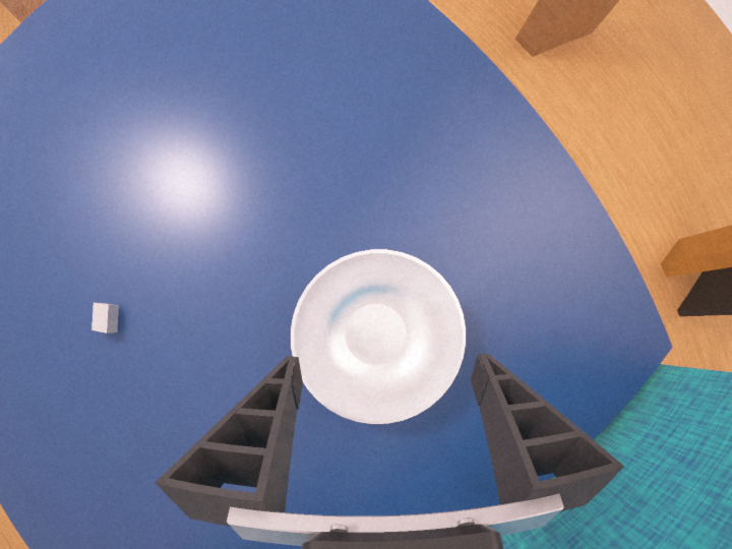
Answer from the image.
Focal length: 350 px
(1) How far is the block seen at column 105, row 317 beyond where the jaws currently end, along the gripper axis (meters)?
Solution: 0.147 meters.
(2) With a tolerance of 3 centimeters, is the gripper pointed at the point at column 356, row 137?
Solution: No.
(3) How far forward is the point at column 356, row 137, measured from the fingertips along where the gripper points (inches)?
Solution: 11.6 inches.
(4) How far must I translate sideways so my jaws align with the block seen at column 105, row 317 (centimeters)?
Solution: 29.7 centimeters to the left.
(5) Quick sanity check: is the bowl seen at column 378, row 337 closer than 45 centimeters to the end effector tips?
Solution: Yes.
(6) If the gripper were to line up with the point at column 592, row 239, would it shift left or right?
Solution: Right.
